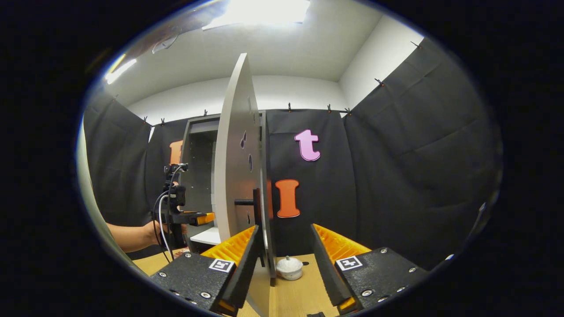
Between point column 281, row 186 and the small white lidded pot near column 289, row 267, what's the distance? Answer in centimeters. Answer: 46.0 centimeters
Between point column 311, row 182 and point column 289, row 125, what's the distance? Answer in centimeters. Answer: 39.4 centimeters
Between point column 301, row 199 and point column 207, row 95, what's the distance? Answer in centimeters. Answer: 163.4 centimeters
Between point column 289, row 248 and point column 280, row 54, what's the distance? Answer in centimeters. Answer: 201.5 centimeters
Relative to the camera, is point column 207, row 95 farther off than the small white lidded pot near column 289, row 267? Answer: yes
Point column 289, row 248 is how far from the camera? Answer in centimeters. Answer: 64.2 centimeters
